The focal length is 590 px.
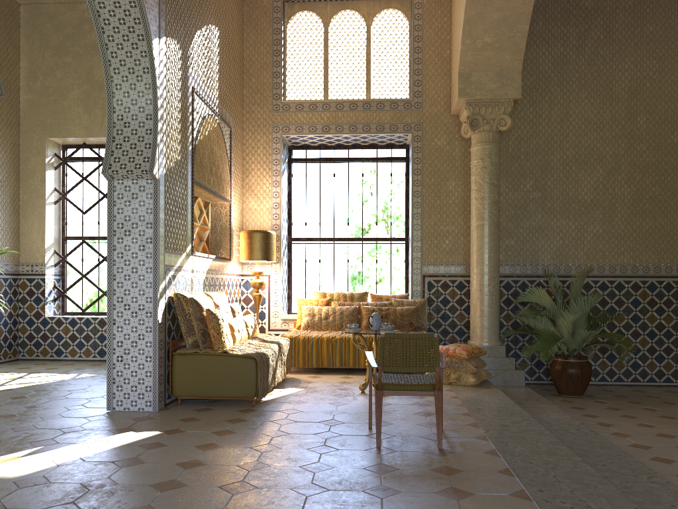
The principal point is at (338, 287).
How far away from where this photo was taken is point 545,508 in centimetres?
448

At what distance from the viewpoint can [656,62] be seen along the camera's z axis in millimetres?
12234

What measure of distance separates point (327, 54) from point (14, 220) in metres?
7.83

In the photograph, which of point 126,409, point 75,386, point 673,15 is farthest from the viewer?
point 673,15

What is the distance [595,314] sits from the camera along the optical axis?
1119cm

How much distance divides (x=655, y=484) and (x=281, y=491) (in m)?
3.59

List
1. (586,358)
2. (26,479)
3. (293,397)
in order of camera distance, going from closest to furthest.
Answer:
1. (26,479)
2. (293,397)
3. (586,358)

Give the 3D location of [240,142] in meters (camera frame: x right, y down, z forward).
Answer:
(-2.11, -3.09, 12.51)

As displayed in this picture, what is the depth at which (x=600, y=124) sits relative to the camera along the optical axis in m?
12.3

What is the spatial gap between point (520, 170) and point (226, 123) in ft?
20.2

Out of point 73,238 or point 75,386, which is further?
point 73,238

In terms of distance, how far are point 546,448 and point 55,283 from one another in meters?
11.5

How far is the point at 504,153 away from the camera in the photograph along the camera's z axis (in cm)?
1243

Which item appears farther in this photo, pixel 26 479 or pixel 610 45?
pixel 610 45

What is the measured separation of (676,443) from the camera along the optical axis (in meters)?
7.81

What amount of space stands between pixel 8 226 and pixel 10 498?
9.78 meters

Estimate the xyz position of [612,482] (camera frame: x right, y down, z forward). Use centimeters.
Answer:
(264, 188, 566)

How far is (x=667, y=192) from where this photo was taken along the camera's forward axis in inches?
481

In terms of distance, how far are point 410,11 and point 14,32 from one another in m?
8.73

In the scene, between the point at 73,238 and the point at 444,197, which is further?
the point at 73,238

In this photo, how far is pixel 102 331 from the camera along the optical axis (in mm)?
13020

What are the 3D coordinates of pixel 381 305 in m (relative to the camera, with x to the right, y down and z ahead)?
(0.88, 0.38, 12.11)

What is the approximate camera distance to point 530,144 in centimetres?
1240
